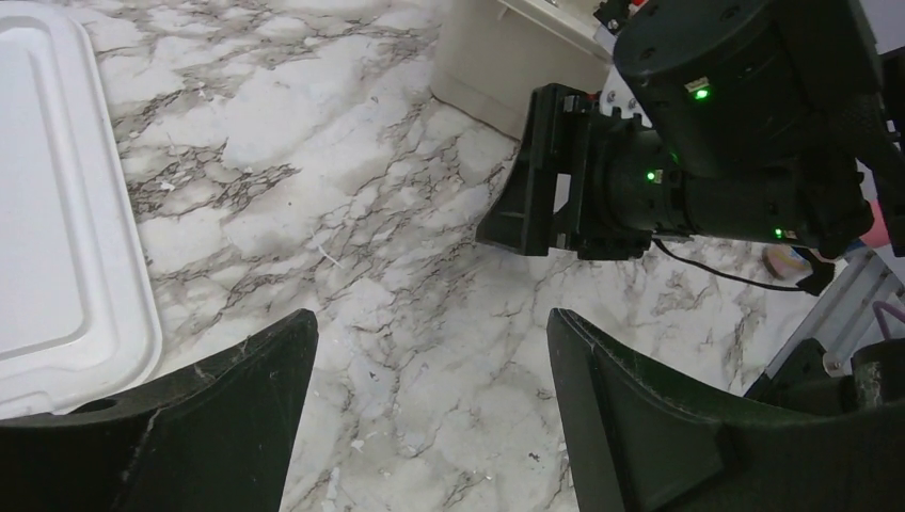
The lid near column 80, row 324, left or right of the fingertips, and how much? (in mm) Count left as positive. 207
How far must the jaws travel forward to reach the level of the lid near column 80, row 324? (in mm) 61
